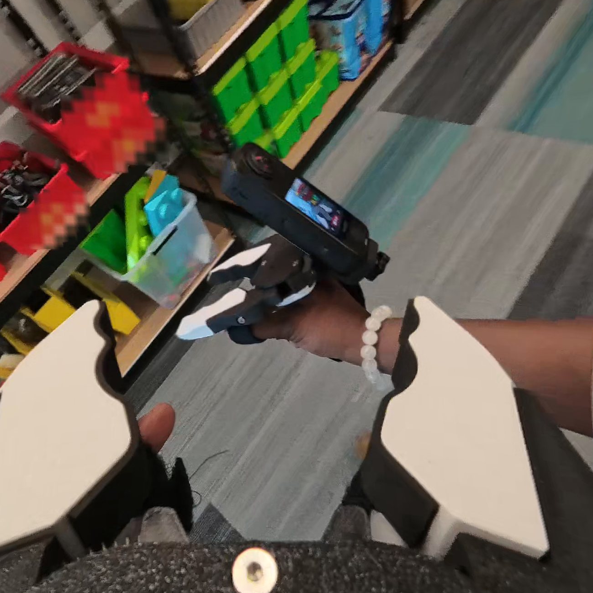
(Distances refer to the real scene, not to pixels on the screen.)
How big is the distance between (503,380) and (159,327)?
4.940 ft

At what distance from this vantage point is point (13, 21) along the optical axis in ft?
3.813

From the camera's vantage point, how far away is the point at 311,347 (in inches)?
11.64

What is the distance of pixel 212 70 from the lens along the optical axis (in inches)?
46.67

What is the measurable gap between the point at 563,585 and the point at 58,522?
0.075m

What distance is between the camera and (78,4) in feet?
4.468

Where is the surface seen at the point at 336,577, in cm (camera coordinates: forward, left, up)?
(4.8, -0.5, -3.8)

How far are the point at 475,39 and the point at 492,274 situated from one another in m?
1.347

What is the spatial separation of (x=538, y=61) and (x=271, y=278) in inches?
82.97

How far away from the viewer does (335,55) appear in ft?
5.936

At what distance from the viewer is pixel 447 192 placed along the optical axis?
157.4 cm

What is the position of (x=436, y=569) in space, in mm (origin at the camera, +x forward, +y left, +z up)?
(50, -18, -37)

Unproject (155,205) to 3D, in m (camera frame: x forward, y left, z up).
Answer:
(1.198, 0.479, 0.296)

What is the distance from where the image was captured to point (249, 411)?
1.289 meters

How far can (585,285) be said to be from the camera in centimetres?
126.5

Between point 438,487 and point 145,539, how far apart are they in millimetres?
49

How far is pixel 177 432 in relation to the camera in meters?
1.308
